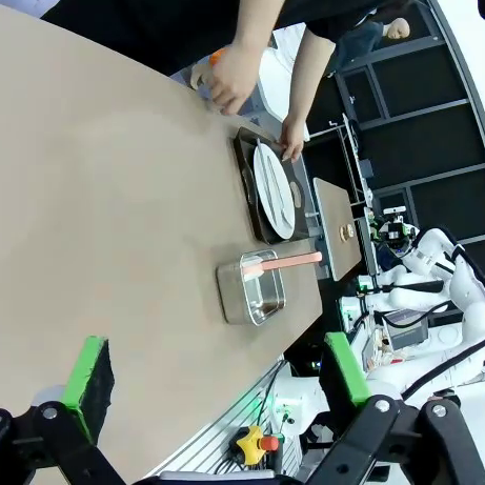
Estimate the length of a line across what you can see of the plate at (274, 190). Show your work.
Actual size ≈ 25.6 cm
Edge pixels: (261, 143), (287, 239)
Size in the image = √((287 − 261)² + (239 − 143)²) = 99 px
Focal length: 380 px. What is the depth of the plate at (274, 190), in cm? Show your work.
Depth = focal length × actual size / size in the image = 380 × 25.6 / 99 = 98.3 cm
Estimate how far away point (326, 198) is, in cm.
221.2
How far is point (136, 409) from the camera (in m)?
0.425
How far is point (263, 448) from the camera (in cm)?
81.6
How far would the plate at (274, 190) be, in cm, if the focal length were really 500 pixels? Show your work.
Depth = focal length × actual size / size in the image = 500 × 25.6 / 99 = 129.3 cm
